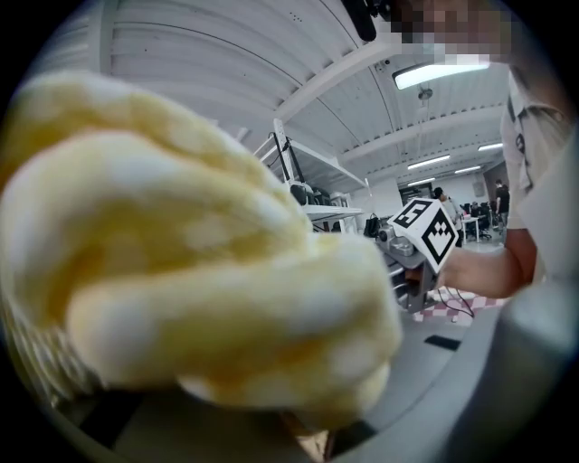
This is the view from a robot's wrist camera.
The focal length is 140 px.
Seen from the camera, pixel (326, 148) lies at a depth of 236 centimeters.
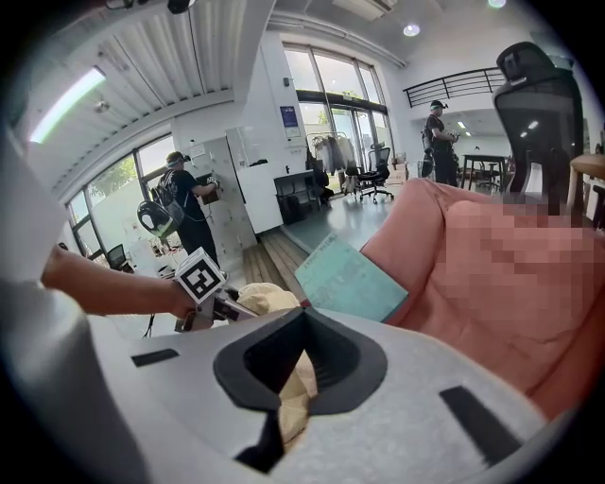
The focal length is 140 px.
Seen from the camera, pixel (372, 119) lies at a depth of 352 centimeters.
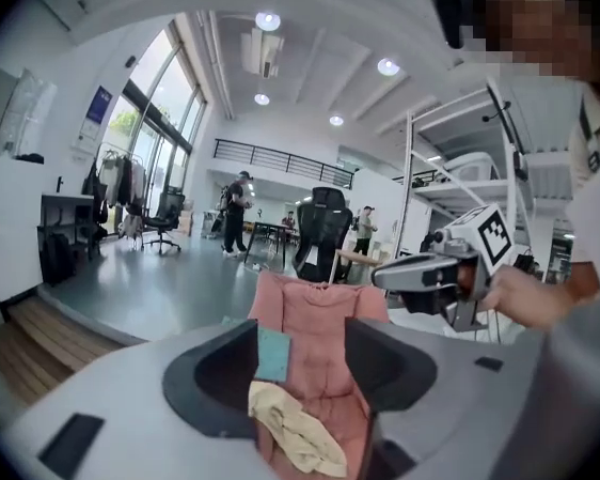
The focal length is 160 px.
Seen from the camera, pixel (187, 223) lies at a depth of 401 centimeters.
